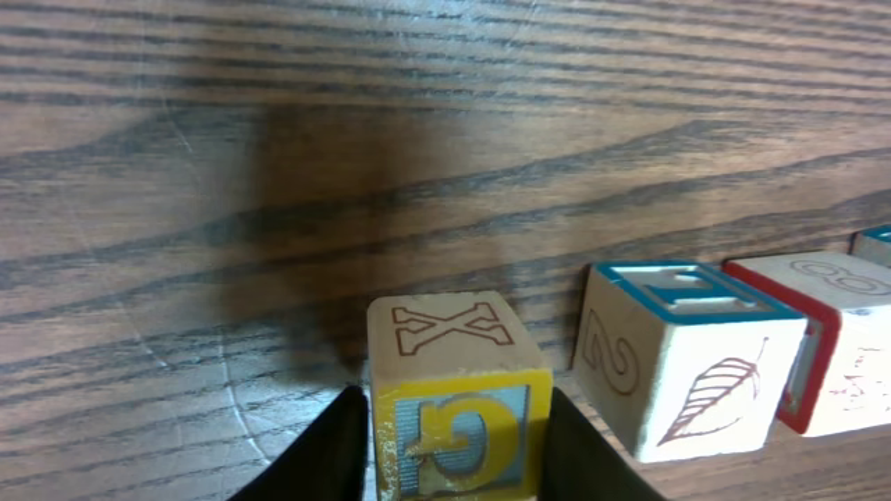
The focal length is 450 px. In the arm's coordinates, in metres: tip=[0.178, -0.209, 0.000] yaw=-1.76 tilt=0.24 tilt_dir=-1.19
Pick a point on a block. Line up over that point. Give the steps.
Block: pixel (462, 380)
Going straight down, the gripper lands at: (442, 411)
Error right in the image ≈ -0.001 m
Error up in the image ≈ 0.019 m
Image right, in the arm's axes = (cos(yaw), sin(yaw)) = (cos(-1.76), sin(-1.76)) = (-0.188, -0.982)
Image up, in the arm's axes = (-sin(yaw), cos(yaw)) = (0.982, -0.188)
Move = error right × image right + error up × image up = -0.001 × (-0.188, -0.982) + 0.019 × (0.982, -0.188) = (0.019, -0.003) m
Target = tip + move = (0.178, -0.209) + (0.019, -0.003) = (0.197, -0.212) m
Length of the move = √(0.019² + (-0.003)²) = 0.019 m
Already lined up (within 0.02 m)? 0.019 < 0.02, so yes
